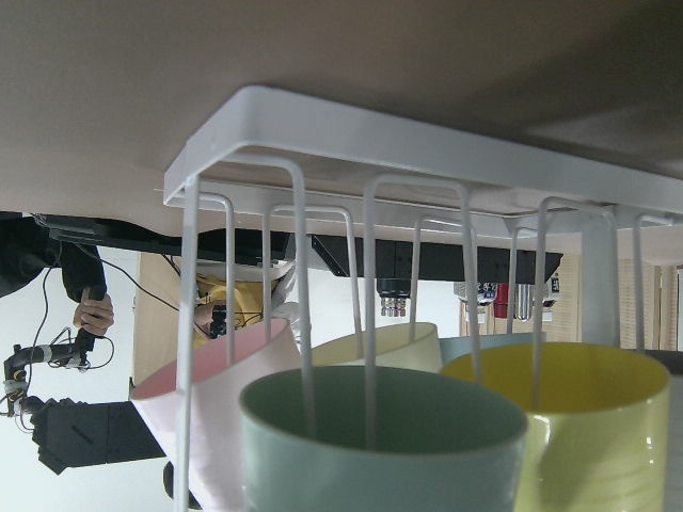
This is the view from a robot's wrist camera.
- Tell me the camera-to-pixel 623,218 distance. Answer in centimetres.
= 25.7
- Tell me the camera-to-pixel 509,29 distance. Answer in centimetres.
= 8.8
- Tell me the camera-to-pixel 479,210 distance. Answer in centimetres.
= 31.6
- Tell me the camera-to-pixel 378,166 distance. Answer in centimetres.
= 19.3
